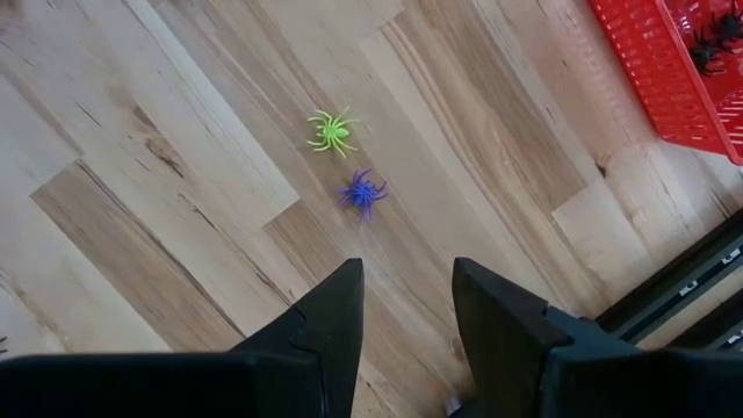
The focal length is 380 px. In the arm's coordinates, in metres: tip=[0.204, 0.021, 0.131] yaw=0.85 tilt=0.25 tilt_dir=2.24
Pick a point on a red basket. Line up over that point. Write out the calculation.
Red basket: at (692, 103)
Spot straight below the gripper: (383, 212)
Error right in the picture ≈ 0.177 m
Error up in the picture ≈ 0.069 m
Picture right, in the arm's axes = (cos(yaw), sin(yaw)) = (cos(0.85), sin(0.85)) = (0.660, 0.751)
Picture up, in the arm's axes = (-sin(yaw), cos(yaw)) = (-0.751, 0.660)
Move = error right · picture right + error up · picture up = 0.177 · (0.660, 0.751) + 0.069 · (-0.751, 0.660) = (0.065, 0.178) m
New position = tip + move = (0.204, 0.021) + (0.065, 0.178) = (0.269, 0.199) m
Distance to move = √(0.065² + 0.178²) = 0.189 m
Lined up to begin with (within 0.02 m)? 0.189 ≥ 0.02, so no
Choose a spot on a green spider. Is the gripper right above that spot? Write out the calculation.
Green spider: at (331, 131)
Spot straight below the gripper: (383, 212)
Error right in the picture ≈ -0.035 m
Error up in the picture ≈ 0.053 m
Picture right, in the arm's axes = (cos(yaw), sin(yaw)) = (cos(0.85), sin(0.85)) = (0.660, 0.751)
Picture up, in the arm's axes = (-sin(yaw), cos(yaw)) = (-0.751, 0.660)
Move = error right · picture right + error up · picture up = -0.035 · (0.660, 0.751) + 0.053 · (-0.751, 0.660) = (-0.063, 0.009) m
New position = tip + move = (0.204, 0.021) + (-0.063, 0.009) = (0.141, 0.030) m
Distance to move = √((-0.063)² + 0.009²) = 0.064 m
Lined up (within 0.02 m)? 0.064 ≥ 0.02, so no
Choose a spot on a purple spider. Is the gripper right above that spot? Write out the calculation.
Purple spider: at (362, 192)
Spot straight below the gripper: (383, 212)
Error right in the picture ≈ -0.015 m
Error up in the picture ≈ 0.014 m
Picture right, in the arm's axes = (cos(yaw), sin(yaw)) = (cos(0.85), sin(0.85)) = (0.660, 0.751)
Picture up, in the arm's axes = (-sin(yaw), cos(yaw)) = (-0.751, 0.660)
Move = error right · picture right + error up · picture up = -0.015 · (0.660, 0.751) + 0.014 · (-0.751, 0.660) = (-0.020, -0.002) m
New position = tip + move = (0.204, 0.021) + (-0.020, -0.002) = (0.184, 0.019) m
Distance to move = √((-0.020)² + (-0.002)²) = 0.02010 m
Lined up (within 0.02 m)? 0.02010 ≥ 0.02, so no
